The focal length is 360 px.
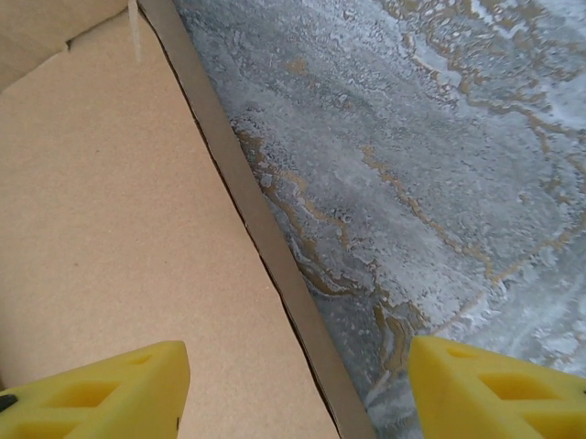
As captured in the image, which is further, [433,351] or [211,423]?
[211,423]

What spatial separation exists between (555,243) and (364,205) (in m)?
0.074

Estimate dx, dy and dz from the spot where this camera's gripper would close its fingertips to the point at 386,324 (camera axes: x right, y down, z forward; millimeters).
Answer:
(37, 8, 53)

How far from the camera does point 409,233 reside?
0.474ft

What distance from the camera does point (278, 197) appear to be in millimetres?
153

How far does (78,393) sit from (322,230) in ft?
0.331

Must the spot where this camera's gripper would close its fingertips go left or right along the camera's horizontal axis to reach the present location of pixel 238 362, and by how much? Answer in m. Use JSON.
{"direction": "left", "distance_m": 0.025}

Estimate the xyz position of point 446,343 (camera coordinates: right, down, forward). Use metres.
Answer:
(0.036, 0.029, 0.084)

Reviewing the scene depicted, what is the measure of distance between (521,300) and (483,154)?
59 millimetres

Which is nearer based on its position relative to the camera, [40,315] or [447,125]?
[447,125]

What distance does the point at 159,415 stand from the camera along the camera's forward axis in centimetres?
7.7

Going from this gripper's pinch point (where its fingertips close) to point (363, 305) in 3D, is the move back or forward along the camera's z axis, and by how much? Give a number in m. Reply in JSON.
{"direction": "forward", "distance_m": 0.055}

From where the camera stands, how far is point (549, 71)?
0.135 m

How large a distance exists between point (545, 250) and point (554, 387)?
90 mm

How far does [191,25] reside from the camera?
0.514 ft

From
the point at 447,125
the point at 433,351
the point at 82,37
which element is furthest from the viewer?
the point at 82,37

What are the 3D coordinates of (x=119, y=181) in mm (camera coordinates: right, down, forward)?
(-80, -18, 162)

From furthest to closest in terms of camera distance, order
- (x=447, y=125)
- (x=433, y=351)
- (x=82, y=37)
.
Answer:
(x=82, y=37)
(x=447, y=125)
(x=433, y=351)

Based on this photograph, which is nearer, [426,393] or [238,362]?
[426,393]

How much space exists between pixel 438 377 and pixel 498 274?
0.081 meters

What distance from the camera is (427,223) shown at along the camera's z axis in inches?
5.64

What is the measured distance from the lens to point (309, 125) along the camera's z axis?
0.150 meters

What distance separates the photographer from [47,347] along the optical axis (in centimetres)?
17.0

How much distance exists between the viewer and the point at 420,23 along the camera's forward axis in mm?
142

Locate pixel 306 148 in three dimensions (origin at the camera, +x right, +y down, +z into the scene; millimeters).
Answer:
(5, -30, 150)

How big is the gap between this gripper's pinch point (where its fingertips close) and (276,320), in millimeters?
59

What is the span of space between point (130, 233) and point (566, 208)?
18.1cm
